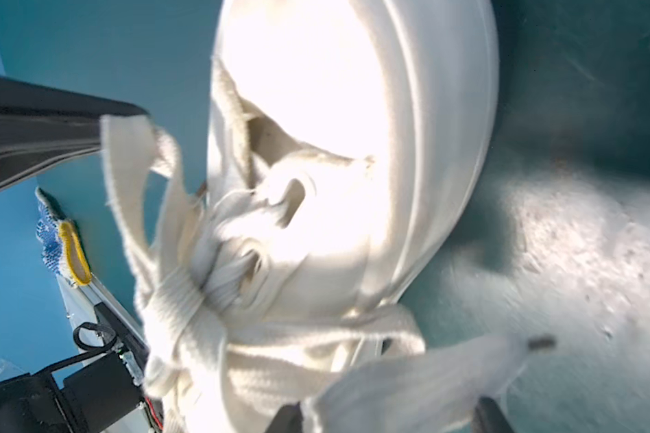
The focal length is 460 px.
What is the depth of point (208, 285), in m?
0.145
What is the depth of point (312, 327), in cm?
13.3
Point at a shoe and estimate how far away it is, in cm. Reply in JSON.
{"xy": [354, 74], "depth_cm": 10.8}
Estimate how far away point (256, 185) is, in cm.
14.2
